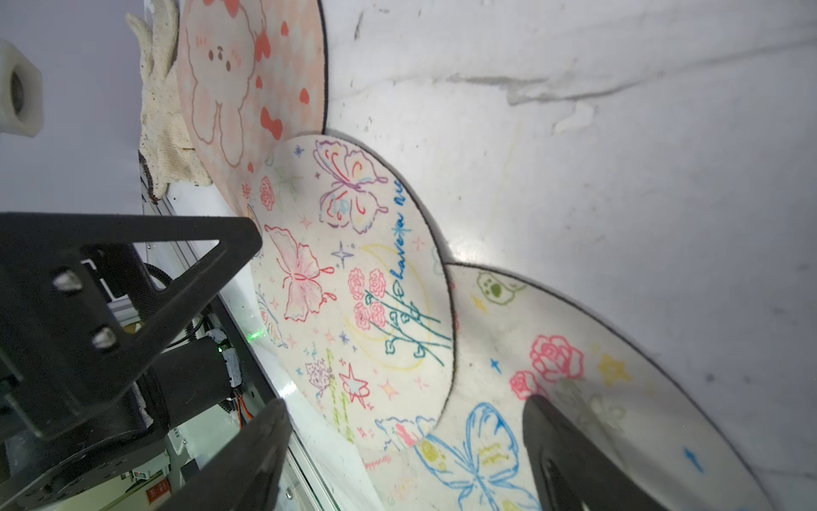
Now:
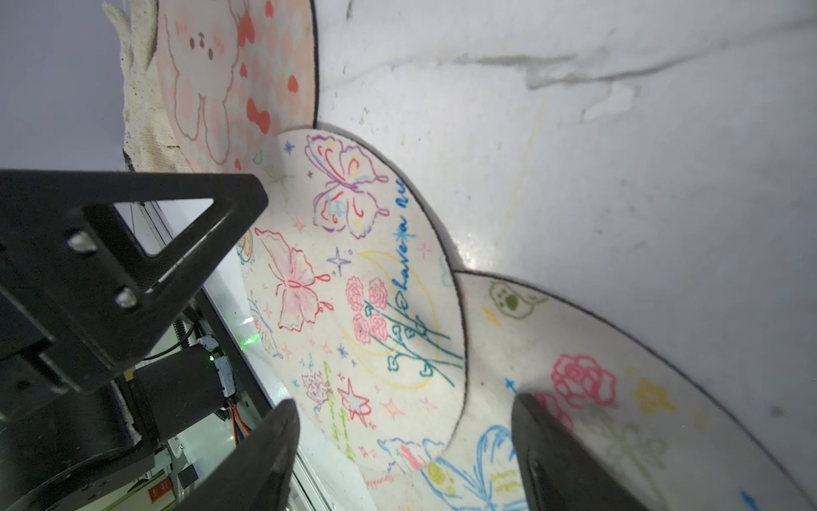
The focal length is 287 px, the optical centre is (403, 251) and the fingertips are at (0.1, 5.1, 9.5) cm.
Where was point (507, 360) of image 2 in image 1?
[491, 342]
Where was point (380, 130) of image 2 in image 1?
[382, 137]
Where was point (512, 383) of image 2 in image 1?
[497, 363]
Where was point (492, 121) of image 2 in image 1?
[479, 131]
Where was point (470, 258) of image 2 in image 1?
[460, 251]
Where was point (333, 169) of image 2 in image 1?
[339, 171]
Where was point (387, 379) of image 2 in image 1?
[384, 361]
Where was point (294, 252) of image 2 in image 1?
[301, 247]
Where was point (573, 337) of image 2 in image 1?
[548, 320]
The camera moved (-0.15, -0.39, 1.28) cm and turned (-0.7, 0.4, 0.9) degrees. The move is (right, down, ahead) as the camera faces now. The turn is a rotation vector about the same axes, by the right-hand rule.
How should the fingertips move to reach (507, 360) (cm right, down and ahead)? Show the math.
Match in image 1: (491, 342)
Lens distortion: small
Corrected for the turn = (491, 342) rotated by (0.7, -0.4, -0.9) degrees = (490, 337)
Parallax in y = 337 − 360 = -23 px
Pixels from centre = 337 − 251 = 86 px
Depth = (focal length × move down − pixels from centre × move ahead) ÷ parallax = (287 × (-0.39) − 86 × 1.28) ÷ (-23) = (-111.93 − 110.08) ÷ (-23) = -222.01 ÷ (-23) = 9.7 cm
Right of the camera ≈ 3.5 cm
Down from the camera ≈ 3.4 cm
From the fingertips = (right, down, depth) − fingertips = (3.5, 3.4, 9.7) − (0.1, 5.1, 9.5) = (3.4, -1.7, 0.2) cm
Between the fingers? maybe
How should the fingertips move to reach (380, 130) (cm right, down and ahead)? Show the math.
Match in image 1: (382, 137)
Lens distortion: small
Corrected for the turn = (382, 137) rotated by (0.7, -0.4, -0.9) degrees = (378, 133)
Parallax in y = 133 − 130 = 3 px, too small to triangulate
Estimated depth ≈ 10.9 cm
Right of the camera ≈ -0.9 cm
Down from the camera ≈ -4.3 cm
From the fingertips = (right, down, depth) − fingertips = (-0.9, -4.3, 10.9) − (0.1, 5.1, 9.5) = (-1.0, -9.4, 1.4) cm
Between the fingers? no
